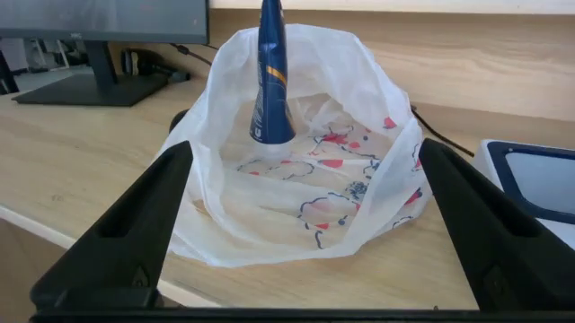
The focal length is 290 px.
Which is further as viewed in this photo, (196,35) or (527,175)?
(196,35)

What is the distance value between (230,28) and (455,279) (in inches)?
22.53

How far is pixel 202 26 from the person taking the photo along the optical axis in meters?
0.528

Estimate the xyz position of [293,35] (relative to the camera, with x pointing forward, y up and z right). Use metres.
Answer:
(0.401, 0.173, 0.010)

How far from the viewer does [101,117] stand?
0.492 meters

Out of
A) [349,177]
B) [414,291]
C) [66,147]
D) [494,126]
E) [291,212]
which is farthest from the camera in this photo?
[494,126]

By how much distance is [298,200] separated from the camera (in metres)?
0.288

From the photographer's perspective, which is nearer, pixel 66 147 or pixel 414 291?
pixel 414 291

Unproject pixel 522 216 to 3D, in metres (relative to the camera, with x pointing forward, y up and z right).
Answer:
(0.080, -0.015, 0.065)

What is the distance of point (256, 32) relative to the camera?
39.0 centimetres

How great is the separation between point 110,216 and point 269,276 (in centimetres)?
16.2

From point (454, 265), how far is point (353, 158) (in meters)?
0.171

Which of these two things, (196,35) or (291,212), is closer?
(291,212)

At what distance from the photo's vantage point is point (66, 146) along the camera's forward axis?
0.404m

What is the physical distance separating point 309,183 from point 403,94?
0.564ft

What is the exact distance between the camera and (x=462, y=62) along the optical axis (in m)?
0.505

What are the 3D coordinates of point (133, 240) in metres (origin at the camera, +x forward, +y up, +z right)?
(0.073, -0.020, -0.038)

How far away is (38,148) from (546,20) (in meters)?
0.756

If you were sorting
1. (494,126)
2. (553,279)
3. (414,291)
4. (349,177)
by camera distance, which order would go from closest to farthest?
(553,279), (414,291), (349,177), (494,126)

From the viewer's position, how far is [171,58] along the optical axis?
0.714 metres

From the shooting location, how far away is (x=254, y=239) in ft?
0.736

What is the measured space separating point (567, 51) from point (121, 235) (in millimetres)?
629

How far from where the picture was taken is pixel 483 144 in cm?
25.9
